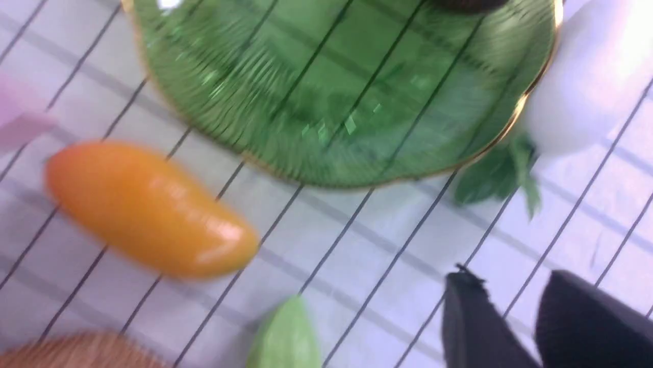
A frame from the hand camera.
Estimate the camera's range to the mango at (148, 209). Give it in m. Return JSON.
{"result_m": 0.257}
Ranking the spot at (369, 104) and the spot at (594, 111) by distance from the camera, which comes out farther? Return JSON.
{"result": "spot at (369, 104)"}
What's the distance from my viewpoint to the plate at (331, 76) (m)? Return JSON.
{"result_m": 0.307}
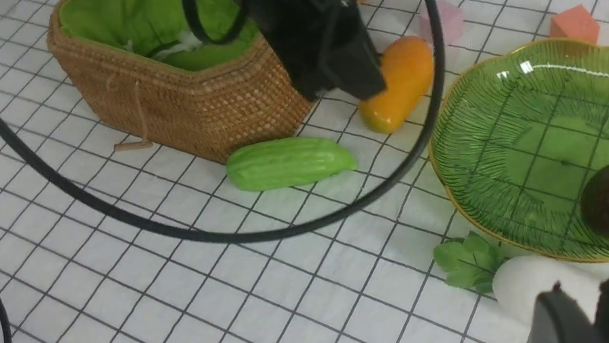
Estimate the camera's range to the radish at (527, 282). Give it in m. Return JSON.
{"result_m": 0.467}
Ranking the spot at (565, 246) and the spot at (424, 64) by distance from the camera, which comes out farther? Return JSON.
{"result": "spot at (424, 64)"}
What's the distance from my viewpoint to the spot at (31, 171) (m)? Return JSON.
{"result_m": 0.730}
